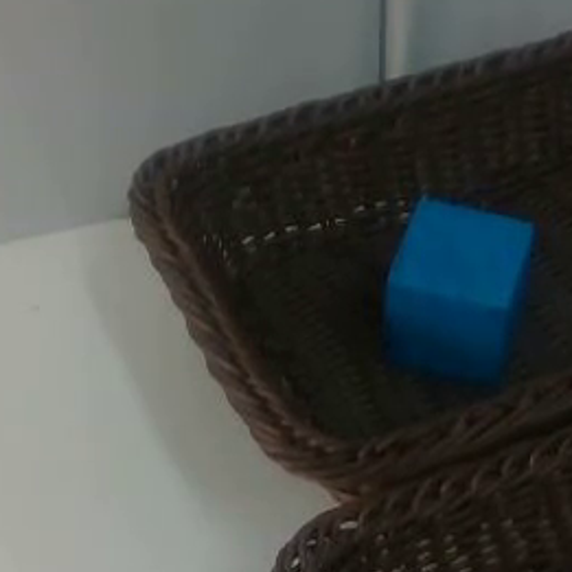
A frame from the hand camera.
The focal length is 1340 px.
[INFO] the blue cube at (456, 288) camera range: 525 millimetres
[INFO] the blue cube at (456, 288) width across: 54 millimetres
